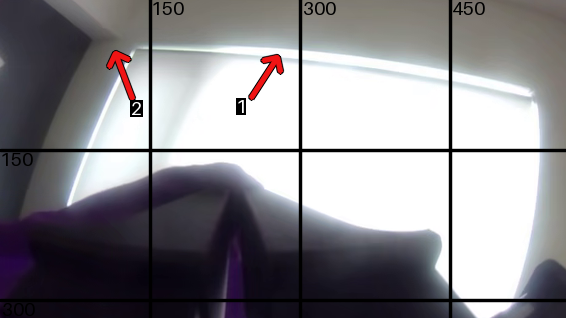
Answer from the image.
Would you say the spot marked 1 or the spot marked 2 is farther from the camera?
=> the spot marked 2
